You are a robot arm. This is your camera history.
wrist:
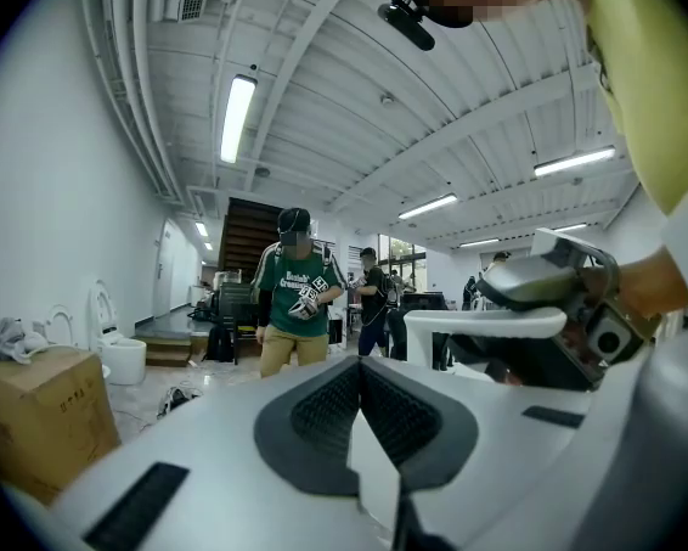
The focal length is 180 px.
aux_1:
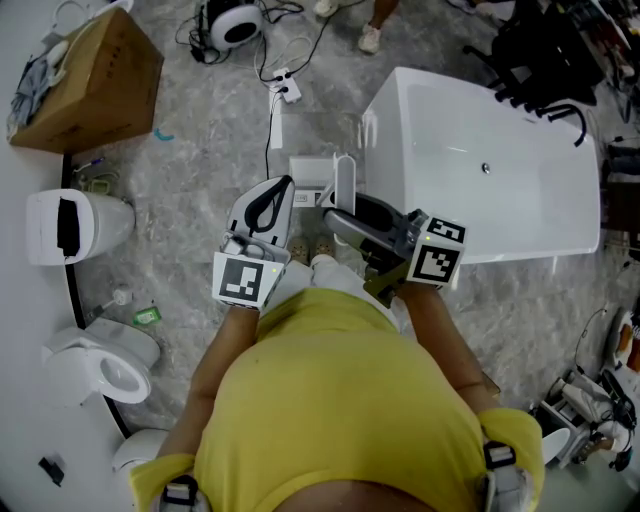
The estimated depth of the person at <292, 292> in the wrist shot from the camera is four feet.
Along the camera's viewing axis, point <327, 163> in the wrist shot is eight feet out.
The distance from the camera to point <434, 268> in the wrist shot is fifteen feet.
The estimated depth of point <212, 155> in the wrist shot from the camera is six feet.
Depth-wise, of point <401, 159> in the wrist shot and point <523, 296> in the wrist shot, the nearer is point <523, 296> in the wrist shot.
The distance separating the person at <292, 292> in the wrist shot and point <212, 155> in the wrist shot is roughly eight feet.
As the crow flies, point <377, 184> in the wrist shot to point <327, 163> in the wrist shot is three feet.
